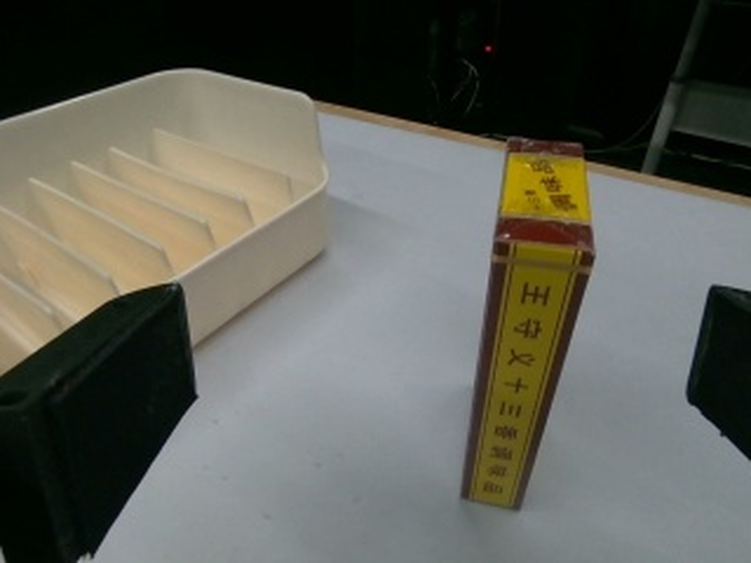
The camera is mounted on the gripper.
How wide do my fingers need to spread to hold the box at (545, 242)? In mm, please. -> Approx. 22 millimeters
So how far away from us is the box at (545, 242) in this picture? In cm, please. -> Approx. 11.9 centimeters
